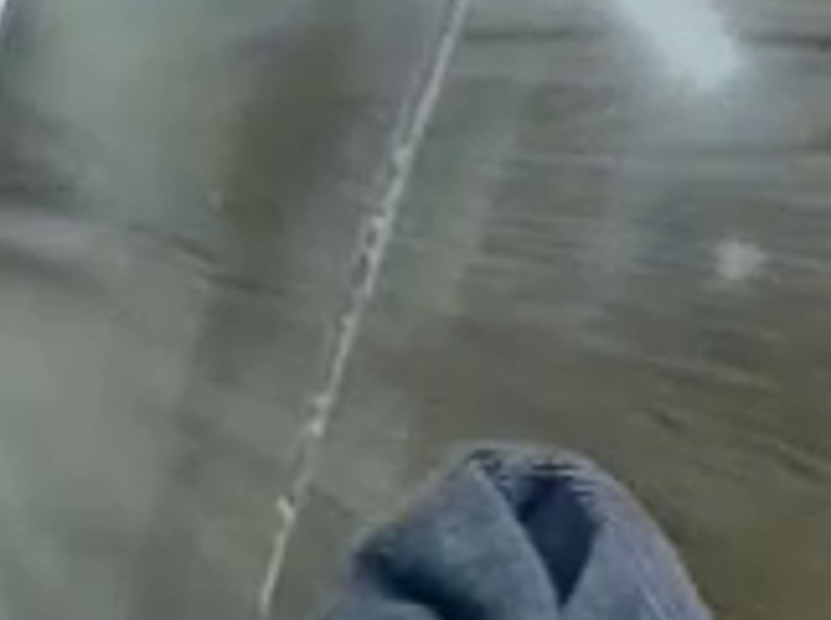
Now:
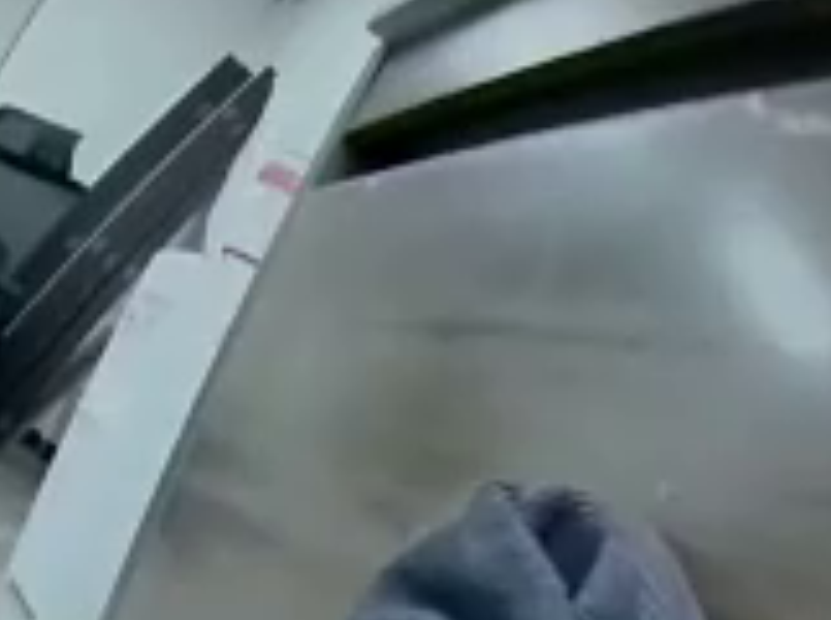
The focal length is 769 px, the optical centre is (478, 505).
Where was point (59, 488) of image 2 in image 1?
out of view
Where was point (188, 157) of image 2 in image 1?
out of view
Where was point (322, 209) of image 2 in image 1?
out of view
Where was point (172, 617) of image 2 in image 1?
[40, 7]
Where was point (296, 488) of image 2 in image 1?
out of view
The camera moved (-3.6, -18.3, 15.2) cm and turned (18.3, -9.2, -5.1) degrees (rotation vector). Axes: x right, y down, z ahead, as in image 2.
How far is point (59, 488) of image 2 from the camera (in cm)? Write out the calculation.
Match in image 1: out of view, so can't triangulate
Depth ≈ 148.3 cm
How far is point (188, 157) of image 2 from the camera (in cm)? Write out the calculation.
Match in image 1: out of view, so can't triangulate
Depth ≈ 226.7 cm
